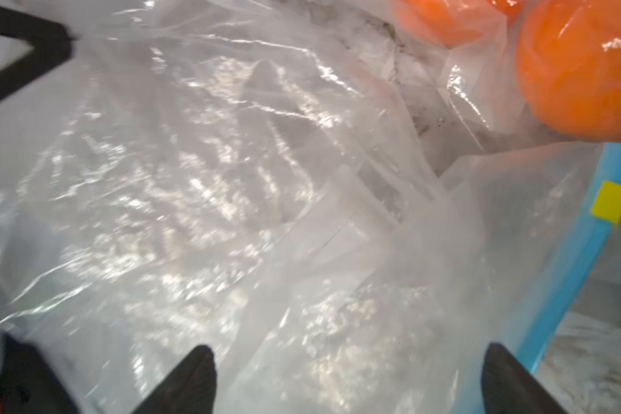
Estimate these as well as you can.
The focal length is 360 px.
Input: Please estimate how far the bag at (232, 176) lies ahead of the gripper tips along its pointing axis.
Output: 15.3cm
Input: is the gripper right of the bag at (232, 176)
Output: yep
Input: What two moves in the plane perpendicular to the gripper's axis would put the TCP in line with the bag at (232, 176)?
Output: 8.2cm to the left, 3.1cm down
